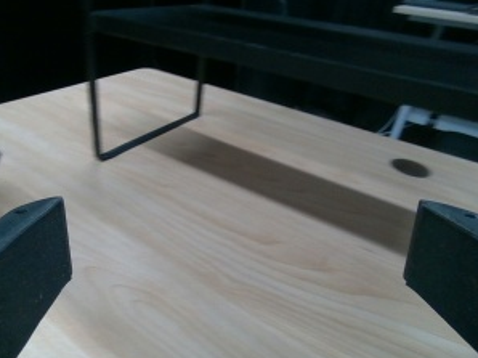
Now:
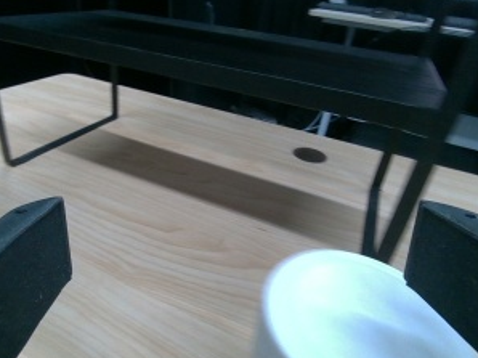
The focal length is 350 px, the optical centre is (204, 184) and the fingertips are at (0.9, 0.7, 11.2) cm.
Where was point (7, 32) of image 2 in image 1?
[113, 26]
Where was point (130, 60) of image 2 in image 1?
[245, 56]
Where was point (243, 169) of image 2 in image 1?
[338, 179]
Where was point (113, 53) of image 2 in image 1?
[227, 49]
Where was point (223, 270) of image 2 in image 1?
[331, 294]
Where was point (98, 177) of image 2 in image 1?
[187, 178]
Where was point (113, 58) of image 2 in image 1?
[227, 54]
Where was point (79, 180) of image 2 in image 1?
[168, 180]
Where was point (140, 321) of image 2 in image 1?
[247, 345]
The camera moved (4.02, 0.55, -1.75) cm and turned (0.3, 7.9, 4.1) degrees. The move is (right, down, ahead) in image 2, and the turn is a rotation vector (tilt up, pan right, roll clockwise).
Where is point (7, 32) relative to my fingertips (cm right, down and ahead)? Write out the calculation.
In image 1: (113, 26)
Lens distortion: small
Corrected for the turn = (113, 26) rotated by (-0.3, -7.9, -4.1) degrees = (48, 29)
Disparity in x = 48 - 7 = 41 px
Pixels from centre = 48 - 204 = -156 px
Depth = (focal length · move right - pixels from centre · move ahead) / disparity = (350 · 4.02 - (-156) · (-1.75)) / 41 = (1407 - 273) / 41 = 1134 / 41 = 27.7 cm
Right of the camera ≈ -15.8 cm
Down from the camera ≈ -12.2 cm
Offset = (right, down, depth) - fingertips = (-15.8, -12.2, 27.7) - (0.9, 0.7, 11.2) = (-16.7, -12.9, 16.5) cm
Would closing now pinch that exact spot? no
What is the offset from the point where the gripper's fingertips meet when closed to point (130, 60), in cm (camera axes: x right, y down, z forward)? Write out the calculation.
In image 1: (245, 56)
Lens distortion: small
Corrected for the turn = (245, 56) rotated by (-0.3, -7.9, -4.1) degrees = (187, 58)
Disparity in x = 187 - 130 = 57 px
Pixels from centre = 187 - 204 = -17 px
Depth = (focal length · move right - pixels from centre · move ahead) / disparity = (350 · 4.02 - (-17) · (-1.75)) / 57 = (1407 - 29.75) / 57 = 1377.25 / 57 = 24.2 cm
Right of the camera = (x - centre x) · depth / focal length = (130 - 204) · 24.2 / 350 = -5.1 cm
Down from the camera = (y - centre y) · depth / focal length = (60 - 184) · 24.2 / 350 = -8.6 cm
Offset = (right, down, depth) - fingertips = (-5.1, -8.6, 24.2) - (0.9, 0.7, 11.2) = (-6.0, -9.3, 13.0) cm
Would closing now pinch that exact spot? no
